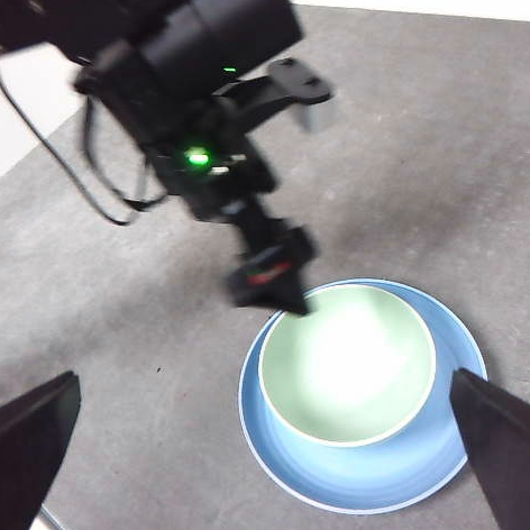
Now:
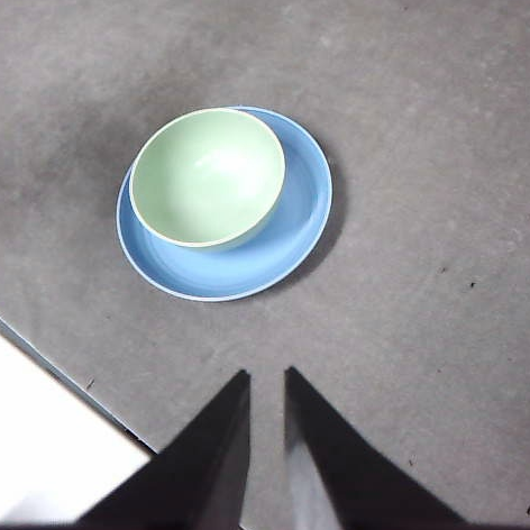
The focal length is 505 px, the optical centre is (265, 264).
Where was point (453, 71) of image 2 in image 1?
[450, 214]
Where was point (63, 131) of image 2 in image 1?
[92, 287]
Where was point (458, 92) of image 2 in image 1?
[457, 234]
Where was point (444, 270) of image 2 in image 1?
hidden
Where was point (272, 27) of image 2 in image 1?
[281, 186]
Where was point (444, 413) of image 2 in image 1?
out of view
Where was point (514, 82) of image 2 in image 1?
[512, 221]
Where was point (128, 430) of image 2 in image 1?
out of view
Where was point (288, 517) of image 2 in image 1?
out of view
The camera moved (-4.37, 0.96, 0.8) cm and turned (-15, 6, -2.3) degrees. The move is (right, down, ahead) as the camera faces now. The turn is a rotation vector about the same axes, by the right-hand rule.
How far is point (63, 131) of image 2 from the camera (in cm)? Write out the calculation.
Match in image 1: (92, 287)
Lens distortion: small
Corrected for the turn = (92, 287) rotated by (15, -6, 2.3) degrees = (27, 142)
Parallax in x = 27 - 63 = -36 px
Pixels from centre = 27 - 265 = -238 px
Depth = (focal length * move right - pixels from centre * move ahead) / parallax = (505 * (-4.37) - (-238) * 0.8) / (-36) = (-2206.85 - (-190.4)) / (-36) = -2016.45 / (-36) = 56.0 cm
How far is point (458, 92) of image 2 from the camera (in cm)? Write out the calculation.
Match in image 1: (457, 234)
Lens distortion: small
Corrected for the turn = (457, 234) rotated by (15, -6, 2.3) degrees = (410, 106)
Parallax in x = 410 - 458 = -48 px
Pixels from centre = 410 - 265 = 145 px
Depth = (focal length * move right - pixels from centre * move ahead) / parallax = (505 * (-4.37) - 145 * 0.8) / (-48) = (-2206.85 - 116) / (-48) = -2322.85 / (-48) = 48.4 cm
